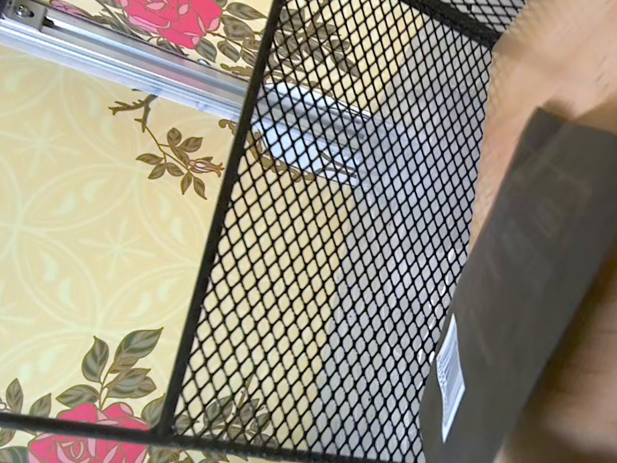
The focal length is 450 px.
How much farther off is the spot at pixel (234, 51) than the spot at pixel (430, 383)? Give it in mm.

Approx. 471 mm.

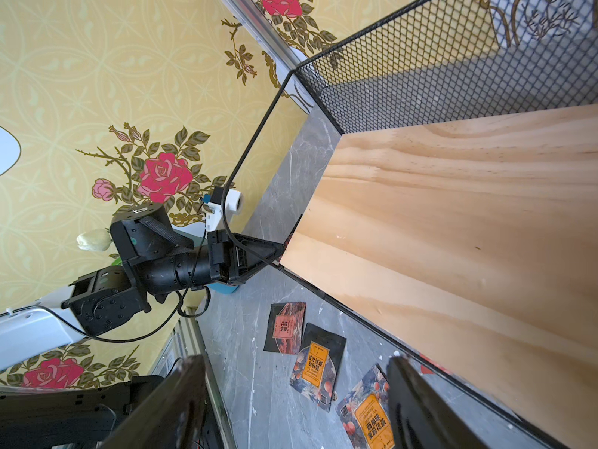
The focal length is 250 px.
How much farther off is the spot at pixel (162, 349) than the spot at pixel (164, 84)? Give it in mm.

Approx. 166 mm.

